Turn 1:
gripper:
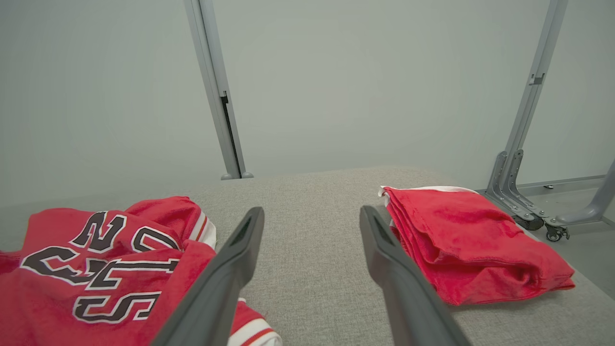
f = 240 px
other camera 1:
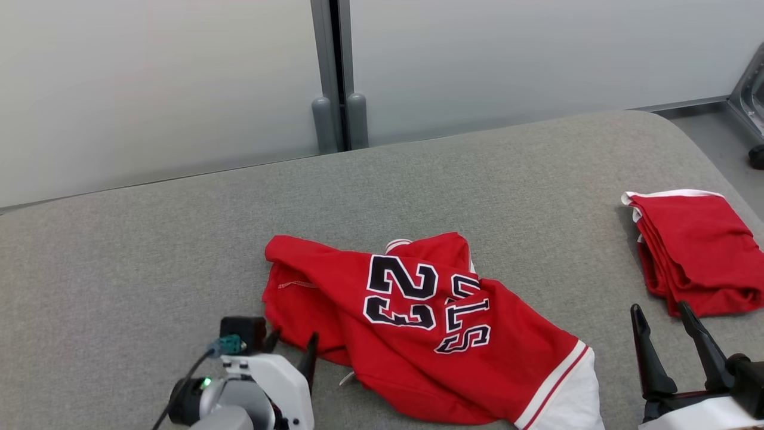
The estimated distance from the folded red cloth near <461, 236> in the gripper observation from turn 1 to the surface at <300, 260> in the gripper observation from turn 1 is seventeen centimetres.
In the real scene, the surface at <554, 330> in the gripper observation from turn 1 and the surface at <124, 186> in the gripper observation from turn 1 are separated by one hundred eight centimetres, point to point.
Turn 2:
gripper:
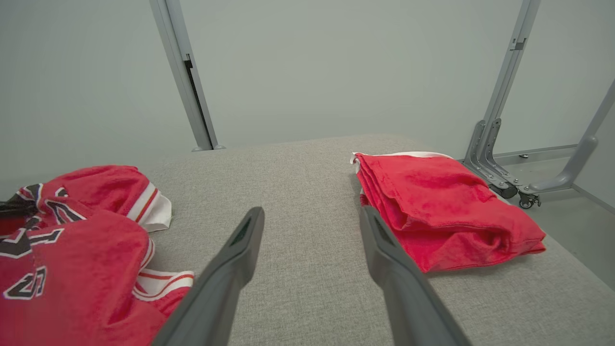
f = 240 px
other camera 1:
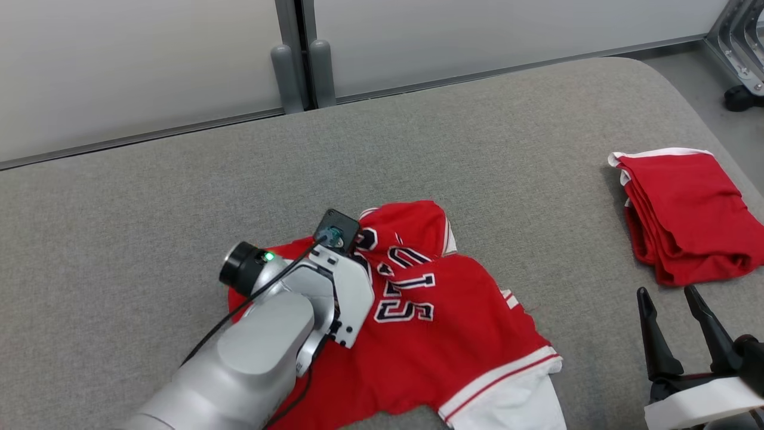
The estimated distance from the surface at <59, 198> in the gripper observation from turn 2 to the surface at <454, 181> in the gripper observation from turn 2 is thirty-nine centimetres.
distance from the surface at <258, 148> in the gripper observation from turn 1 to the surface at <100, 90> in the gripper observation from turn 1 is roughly forty-nine centimetres
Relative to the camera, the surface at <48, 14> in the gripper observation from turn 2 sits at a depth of fifty-four centimetres.
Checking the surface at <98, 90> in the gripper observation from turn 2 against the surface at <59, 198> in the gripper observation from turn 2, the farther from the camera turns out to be the surface at <98, 90> in the gripper observation from turn 2.
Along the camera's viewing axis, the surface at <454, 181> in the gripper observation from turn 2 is twenty-six centimetres out.
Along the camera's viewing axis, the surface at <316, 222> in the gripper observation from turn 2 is twenty-six centimetres out.
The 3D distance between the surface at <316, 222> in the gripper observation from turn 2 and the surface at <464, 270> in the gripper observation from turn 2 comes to fifteen centimetres.
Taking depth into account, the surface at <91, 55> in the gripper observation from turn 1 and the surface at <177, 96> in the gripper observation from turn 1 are twenty-five centimetres apart.
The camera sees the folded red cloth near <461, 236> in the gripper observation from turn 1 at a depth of twenty-four centimetres.
